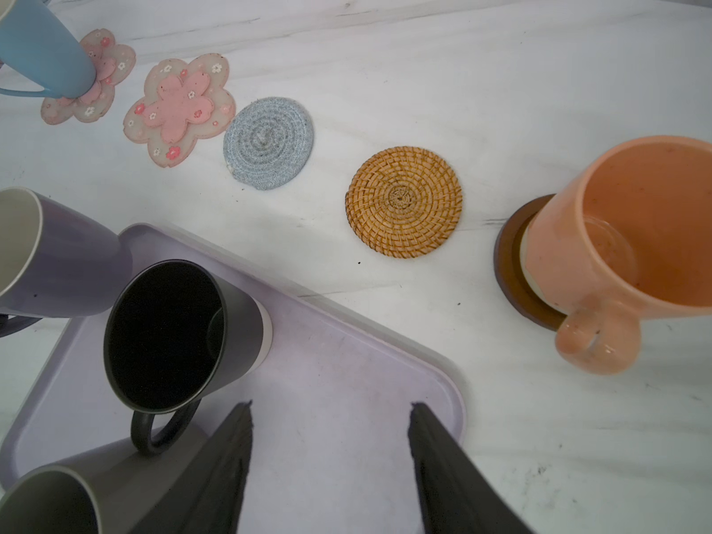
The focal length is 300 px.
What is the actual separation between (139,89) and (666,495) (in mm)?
634

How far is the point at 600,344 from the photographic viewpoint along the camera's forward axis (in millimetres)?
170

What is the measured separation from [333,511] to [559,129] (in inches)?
14.54

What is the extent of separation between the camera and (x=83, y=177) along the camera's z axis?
34.6 cm

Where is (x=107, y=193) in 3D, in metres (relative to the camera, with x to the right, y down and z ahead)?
(-0.305, -0.083, 0.337)

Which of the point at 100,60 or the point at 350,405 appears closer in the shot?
the point at 350,405

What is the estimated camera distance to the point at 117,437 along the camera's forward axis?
0.27 m

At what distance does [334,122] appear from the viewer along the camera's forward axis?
1.059ft

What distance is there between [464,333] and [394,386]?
7.2 centimetres

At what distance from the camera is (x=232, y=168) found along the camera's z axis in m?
0.32

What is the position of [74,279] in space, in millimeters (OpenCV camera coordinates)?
(-221, 9, 215)

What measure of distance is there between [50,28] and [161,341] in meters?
0.39

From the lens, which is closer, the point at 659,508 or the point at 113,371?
the point at 113,371

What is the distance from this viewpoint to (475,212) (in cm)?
28.5

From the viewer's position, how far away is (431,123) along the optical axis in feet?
1.02

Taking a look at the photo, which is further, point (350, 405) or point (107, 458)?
point (350, 405)

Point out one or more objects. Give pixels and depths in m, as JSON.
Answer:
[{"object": "peach mug", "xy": [652, 240], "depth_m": 0.228}, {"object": "brown coaster", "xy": [508, 259], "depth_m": 0.263}]

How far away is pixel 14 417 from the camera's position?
0.903 ft
